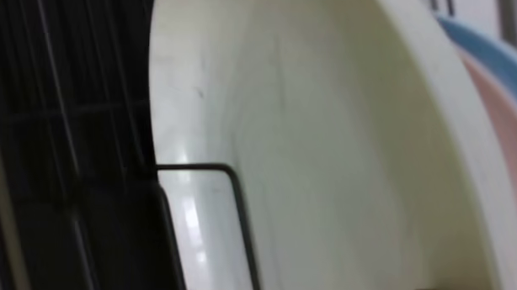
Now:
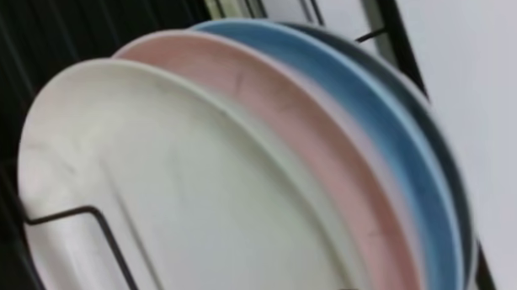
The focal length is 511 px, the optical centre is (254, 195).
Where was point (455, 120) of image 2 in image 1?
out of view
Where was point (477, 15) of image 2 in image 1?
out of view
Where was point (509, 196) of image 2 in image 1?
out of view
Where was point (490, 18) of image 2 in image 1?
out of view
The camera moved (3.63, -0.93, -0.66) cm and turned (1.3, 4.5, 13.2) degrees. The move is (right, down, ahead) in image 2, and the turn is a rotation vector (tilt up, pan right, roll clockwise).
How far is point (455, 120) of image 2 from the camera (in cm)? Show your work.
In image 1: out of view, so can't triangulate
Estimated depth ≈ 32.1 cm
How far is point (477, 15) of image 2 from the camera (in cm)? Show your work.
In image 1: out of view, so can't triangulate
Estimated depth ≈ 29.0 cm
